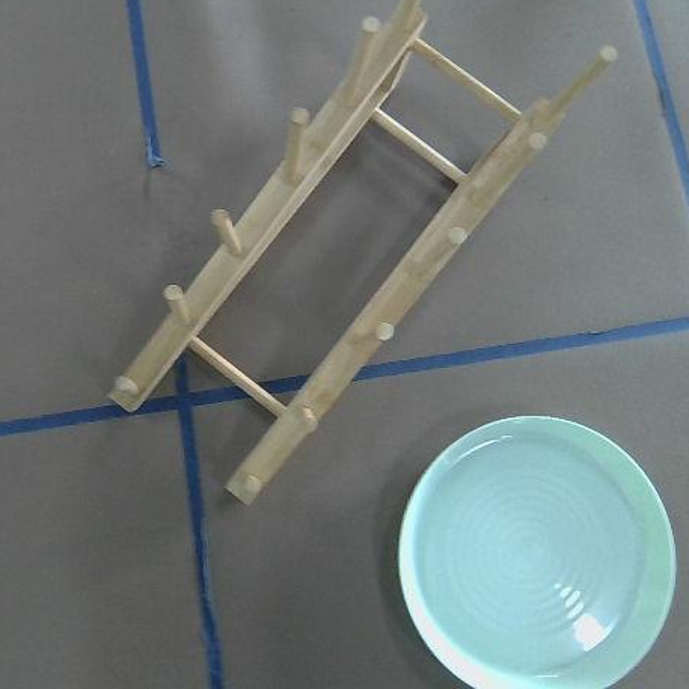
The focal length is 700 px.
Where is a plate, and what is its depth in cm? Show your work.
Pixel: (537, 557)
Endpoints: (400, 552), (674, 552)
Apparent size = 674 - 400 = 274 px
Real size ≈ 18.8 cm
Depth = focal length × real size / apparent size = 700 × 18.8 / 274 = 48.0 cm
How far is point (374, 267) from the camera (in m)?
0.51
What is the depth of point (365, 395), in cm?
49.6
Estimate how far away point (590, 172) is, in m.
0.53
